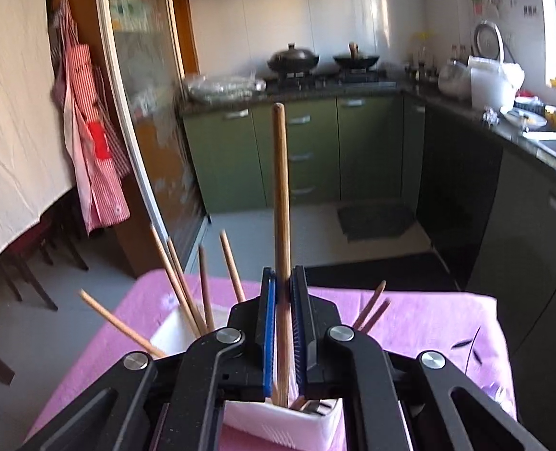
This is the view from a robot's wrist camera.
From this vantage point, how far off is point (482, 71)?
84.0 centimeters
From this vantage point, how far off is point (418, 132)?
136.6 centimeters
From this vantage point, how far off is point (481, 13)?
106.6 centimeters
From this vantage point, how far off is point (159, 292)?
47.2 centimeters
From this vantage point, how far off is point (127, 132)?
101.1 centimeters
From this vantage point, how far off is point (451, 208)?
116.1 centimeters
